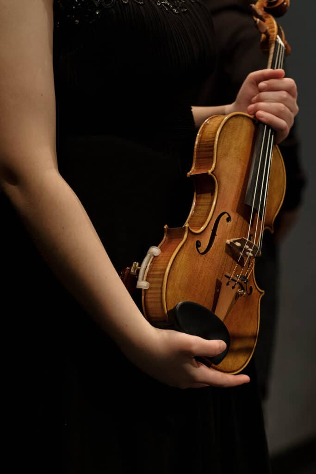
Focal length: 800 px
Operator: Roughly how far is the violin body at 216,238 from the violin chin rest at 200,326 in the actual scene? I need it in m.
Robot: It's about 0.137 m.
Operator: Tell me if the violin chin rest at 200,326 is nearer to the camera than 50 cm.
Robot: No.
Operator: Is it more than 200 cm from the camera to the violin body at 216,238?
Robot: No.
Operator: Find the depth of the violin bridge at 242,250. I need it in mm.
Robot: 1039 mm or so.
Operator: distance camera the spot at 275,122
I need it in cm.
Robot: Somewhere near 116.8 cm.
